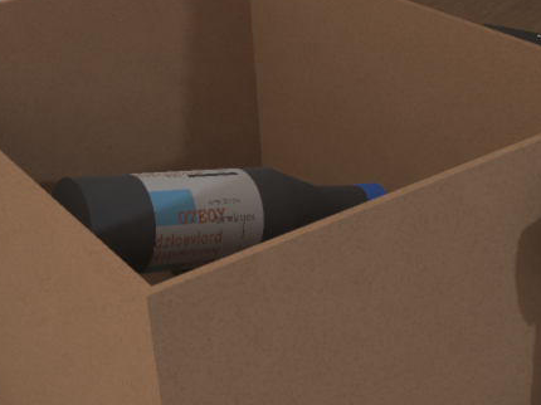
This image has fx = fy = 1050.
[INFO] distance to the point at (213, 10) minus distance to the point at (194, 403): 404 mm
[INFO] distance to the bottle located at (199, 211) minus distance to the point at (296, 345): 175 mm
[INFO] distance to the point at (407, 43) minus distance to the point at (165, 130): -154 mm
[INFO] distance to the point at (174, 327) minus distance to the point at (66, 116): -387 mm
